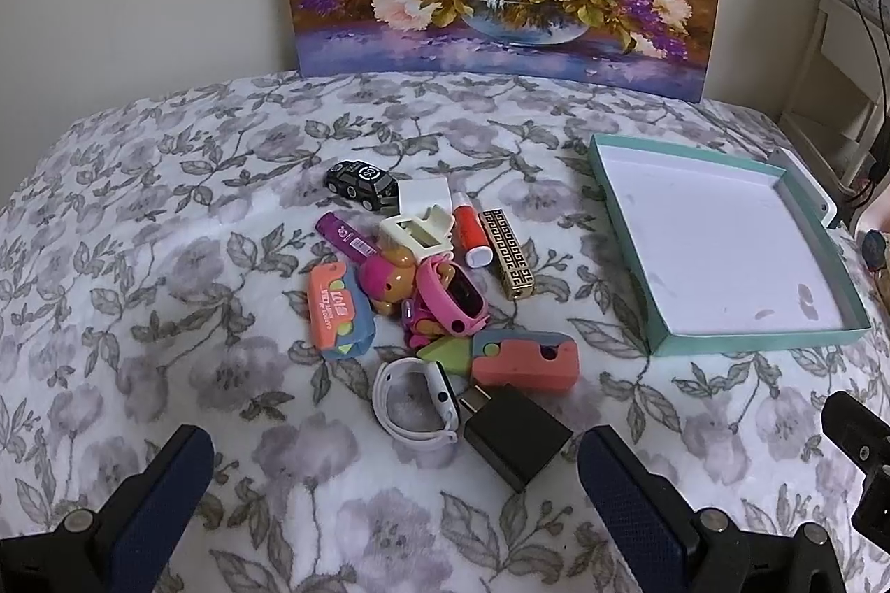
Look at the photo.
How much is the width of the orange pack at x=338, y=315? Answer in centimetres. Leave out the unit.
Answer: 4.2
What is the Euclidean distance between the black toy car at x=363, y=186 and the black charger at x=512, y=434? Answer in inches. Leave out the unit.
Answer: 9.3
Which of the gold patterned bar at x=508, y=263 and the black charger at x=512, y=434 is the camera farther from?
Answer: gold patterned bar
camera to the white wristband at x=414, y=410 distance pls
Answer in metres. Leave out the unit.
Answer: 0.266
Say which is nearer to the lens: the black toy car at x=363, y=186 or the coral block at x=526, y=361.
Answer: coral block
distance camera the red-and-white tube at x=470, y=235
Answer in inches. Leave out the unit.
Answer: 12.3
